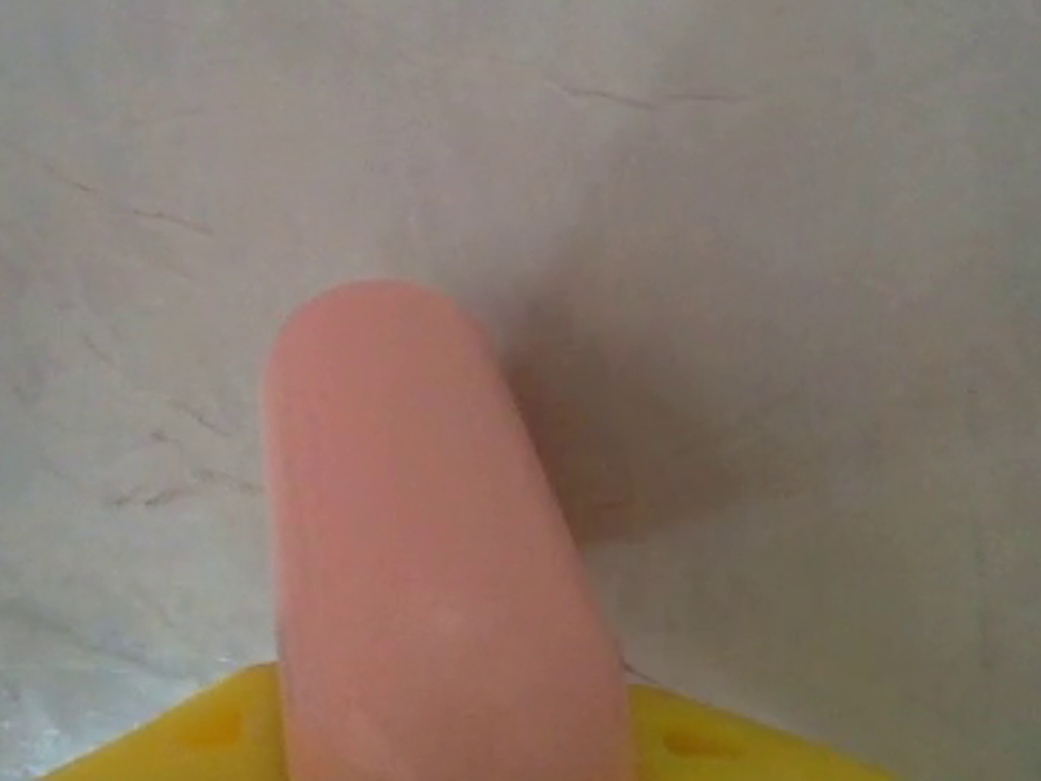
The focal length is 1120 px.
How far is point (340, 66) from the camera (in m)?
0.115
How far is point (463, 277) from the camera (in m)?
0.111
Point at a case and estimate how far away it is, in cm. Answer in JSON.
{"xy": [423, 574], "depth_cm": 6.7}
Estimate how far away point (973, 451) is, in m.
0.081
